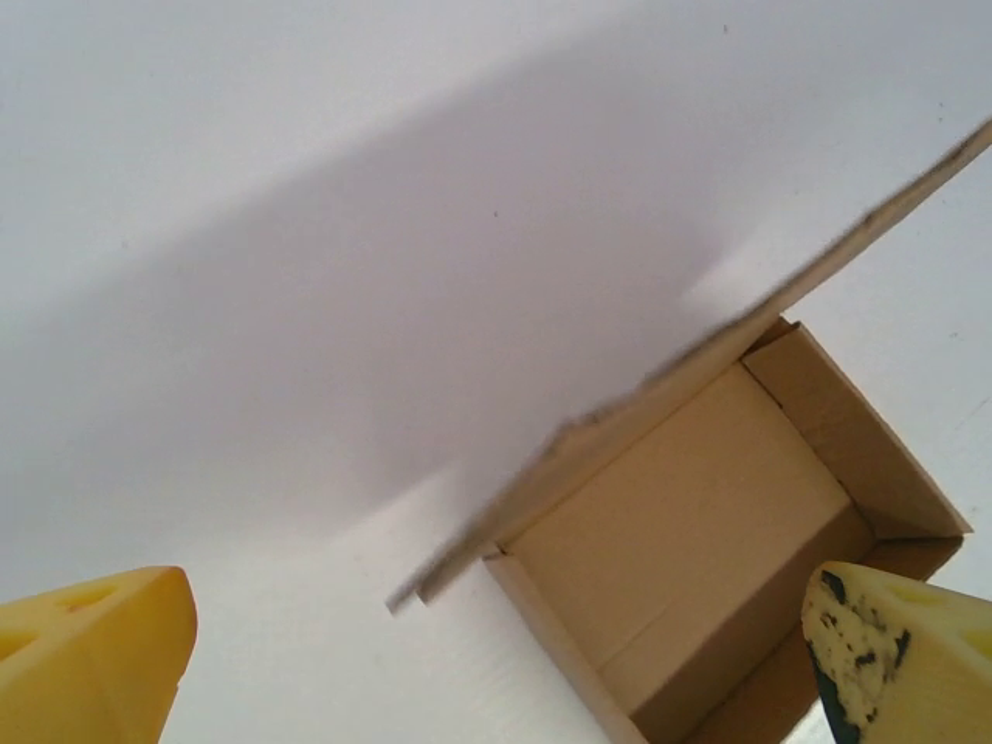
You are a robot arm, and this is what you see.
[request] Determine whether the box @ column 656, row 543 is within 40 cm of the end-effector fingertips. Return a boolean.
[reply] True
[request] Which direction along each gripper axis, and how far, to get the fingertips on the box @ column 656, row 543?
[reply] Right by 6.4 cm; down by 10.0 cm; forward by 12.4 cm
